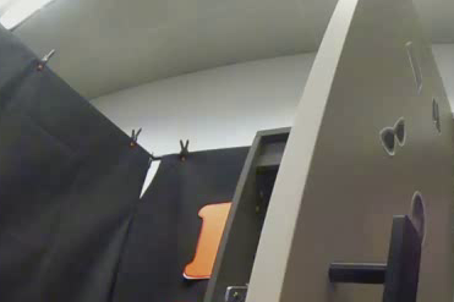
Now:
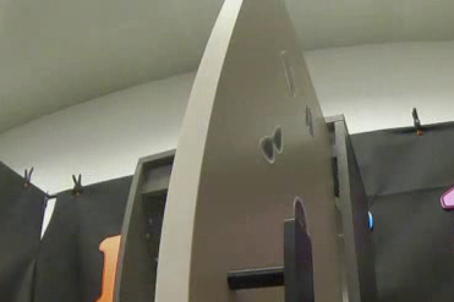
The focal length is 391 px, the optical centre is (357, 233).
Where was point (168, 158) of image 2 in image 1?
[283, 135]
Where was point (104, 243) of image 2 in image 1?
[205, 210]
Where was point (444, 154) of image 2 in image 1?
out of view
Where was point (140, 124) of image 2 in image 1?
[253, 98]
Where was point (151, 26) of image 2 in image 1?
[270, 5]
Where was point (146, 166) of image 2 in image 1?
[263, 140]
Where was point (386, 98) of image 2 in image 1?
out of view
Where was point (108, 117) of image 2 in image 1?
[220, 91]
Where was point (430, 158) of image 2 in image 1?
out of view
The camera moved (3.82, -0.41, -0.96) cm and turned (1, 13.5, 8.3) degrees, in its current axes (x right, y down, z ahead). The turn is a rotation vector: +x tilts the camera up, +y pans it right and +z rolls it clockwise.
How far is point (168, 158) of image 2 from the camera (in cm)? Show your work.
In image 1: (283, 135)
Lens distortion: too large to triangulate
Depth ≈ 80.7 cm
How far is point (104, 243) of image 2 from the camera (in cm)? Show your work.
In image 1: (205, 210)
Lens distortion: too large to triangulate
Depth ≈ 115.0 cm
